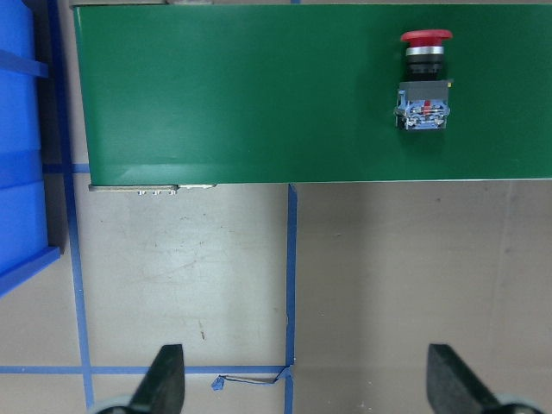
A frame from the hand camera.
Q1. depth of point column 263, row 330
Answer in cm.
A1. It's about 46.7 cm away.

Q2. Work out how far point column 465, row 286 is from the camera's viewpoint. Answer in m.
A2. Approximately 0.461 m.

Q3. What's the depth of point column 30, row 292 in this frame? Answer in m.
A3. Looks like 0.451 m.

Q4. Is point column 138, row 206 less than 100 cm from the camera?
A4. Yes.

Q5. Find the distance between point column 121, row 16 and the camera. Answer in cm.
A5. The depth is 33.0 cm.

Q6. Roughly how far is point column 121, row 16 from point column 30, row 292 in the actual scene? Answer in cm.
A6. Straight line: 31.9 cm.

